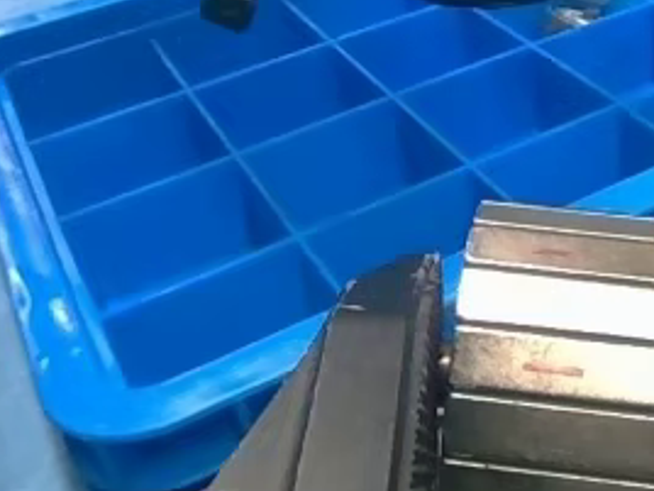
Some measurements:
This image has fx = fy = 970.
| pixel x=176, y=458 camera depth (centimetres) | 22 |
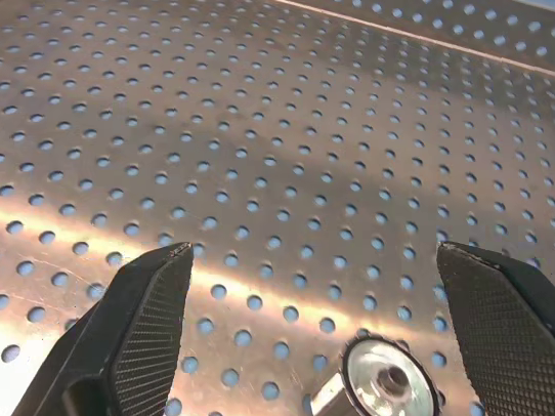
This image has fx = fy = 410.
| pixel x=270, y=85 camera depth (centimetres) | 31 |
